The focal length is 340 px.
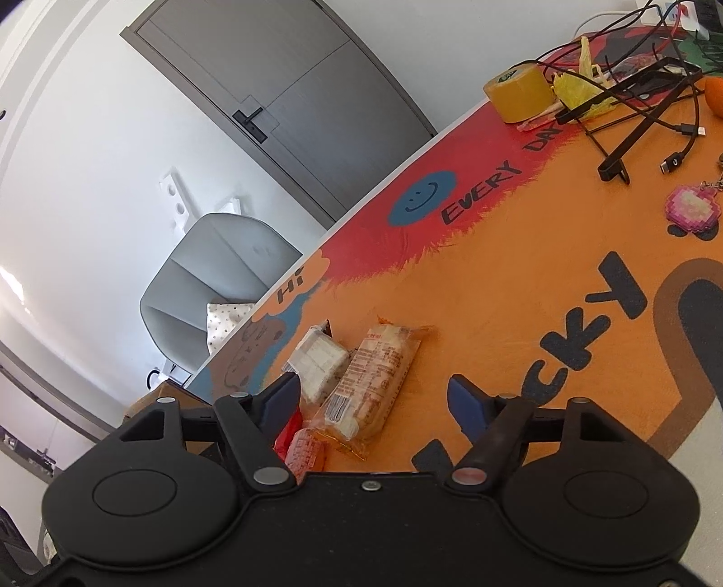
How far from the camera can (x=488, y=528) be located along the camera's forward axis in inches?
1.67

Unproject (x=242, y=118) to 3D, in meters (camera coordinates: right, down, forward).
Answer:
(-0.671, -0.943, 1.496)

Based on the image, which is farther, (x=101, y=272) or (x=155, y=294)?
(x=101, y=272)

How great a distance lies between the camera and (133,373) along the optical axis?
2045 mm

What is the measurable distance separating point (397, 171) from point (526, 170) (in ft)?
0.779

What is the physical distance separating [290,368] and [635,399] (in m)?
0.248

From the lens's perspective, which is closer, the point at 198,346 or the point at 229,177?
the point at 198,346

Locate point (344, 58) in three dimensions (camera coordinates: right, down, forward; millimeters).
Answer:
(-141, -1276, 1468)

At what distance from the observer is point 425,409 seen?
197mm

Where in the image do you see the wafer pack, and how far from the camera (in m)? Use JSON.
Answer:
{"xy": [319, 361], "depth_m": 0.258}

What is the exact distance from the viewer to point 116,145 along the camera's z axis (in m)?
1.333

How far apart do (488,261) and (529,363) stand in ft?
0.311

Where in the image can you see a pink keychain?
[692, 210]

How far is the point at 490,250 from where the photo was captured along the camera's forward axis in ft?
0.803

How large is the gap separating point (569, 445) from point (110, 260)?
2298 mm

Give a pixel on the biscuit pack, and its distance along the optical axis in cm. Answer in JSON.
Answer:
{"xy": [375, 384], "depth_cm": 20.8}

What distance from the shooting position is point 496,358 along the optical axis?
0.613ft

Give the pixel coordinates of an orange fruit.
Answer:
(714, 95)

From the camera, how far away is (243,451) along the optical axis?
0.064m

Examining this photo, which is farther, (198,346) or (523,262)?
(198,346)

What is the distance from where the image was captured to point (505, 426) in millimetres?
76
